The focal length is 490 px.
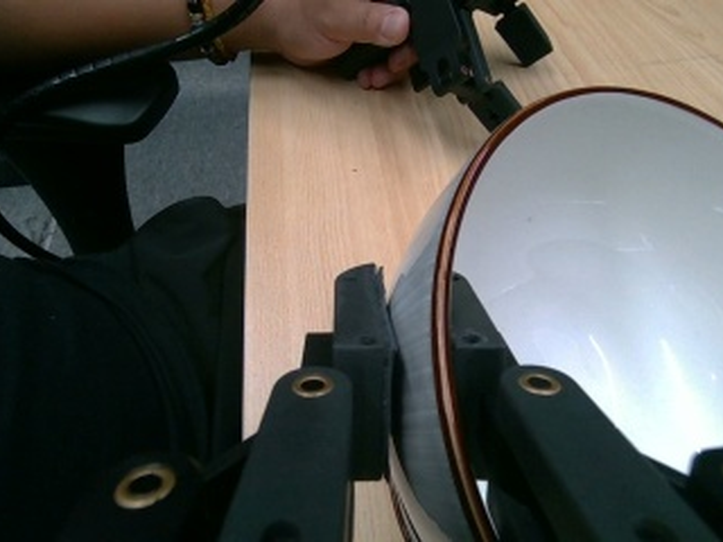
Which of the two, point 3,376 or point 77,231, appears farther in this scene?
point 77,231

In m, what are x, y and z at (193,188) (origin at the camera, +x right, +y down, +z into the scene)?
(-0.416, -0.204, 1.210)

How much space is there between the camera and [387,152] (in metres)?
0.312

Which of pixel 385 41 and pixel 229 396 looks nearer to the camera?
pixel 229 396

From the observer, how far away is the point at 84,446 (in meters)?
0.211

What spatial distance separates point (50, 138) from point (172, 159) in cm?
98.2

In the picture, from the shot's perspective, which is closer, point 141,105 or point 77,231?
point 141,105

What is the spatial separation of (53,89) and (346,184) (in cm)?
21.4

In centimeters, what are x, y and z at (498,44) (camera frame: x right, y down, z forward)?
(10.8, -18.0, 38.7)

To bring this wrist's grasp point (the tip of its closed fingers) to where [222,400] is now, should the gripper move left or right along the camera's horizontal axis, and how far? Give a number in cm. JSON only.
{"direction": "left", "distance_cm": 8.1}

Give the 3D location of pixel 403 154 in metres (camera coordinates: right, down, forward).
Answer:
(0.026, -0.074, 0.311)

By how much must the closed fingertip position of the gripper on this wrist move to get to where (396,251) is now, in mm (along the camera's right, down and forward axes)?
(11, -17, 152)

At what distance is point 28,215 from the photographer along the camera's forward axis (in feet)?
3.804

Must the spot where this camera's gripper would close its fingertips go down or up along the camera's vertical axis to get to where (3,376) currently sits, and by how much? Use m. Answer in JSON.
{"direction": "down", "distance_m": 0.036}

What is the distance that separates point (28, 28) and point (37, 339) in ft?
0.764

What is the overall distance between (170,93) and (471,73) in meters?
0.226

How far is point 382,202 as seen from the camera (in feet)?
0.940

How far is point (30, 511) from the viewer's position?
0.182 metres

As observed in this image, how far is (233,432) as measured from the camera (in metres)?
0.245

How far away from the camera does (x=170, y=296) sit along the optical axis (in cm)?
29.9

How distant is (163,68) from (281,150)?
0.127 metres

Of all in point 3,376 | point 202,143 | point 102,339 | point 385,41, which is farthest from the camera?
point 202,143

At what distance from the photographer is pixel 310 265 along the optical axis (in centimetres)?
26.1

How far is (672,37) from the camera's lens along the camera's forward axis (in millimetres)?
385

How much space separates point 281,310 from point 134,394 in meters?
0.087

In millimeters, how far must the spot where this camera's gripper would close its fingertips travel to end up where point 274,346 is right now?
132

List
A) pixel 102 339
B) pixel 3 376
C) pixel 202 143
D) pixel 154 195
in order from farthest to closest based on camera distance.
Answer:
1. pixel 202 143
2. pixel 154 195
3. pixel 102 339
4. pixel 3 376
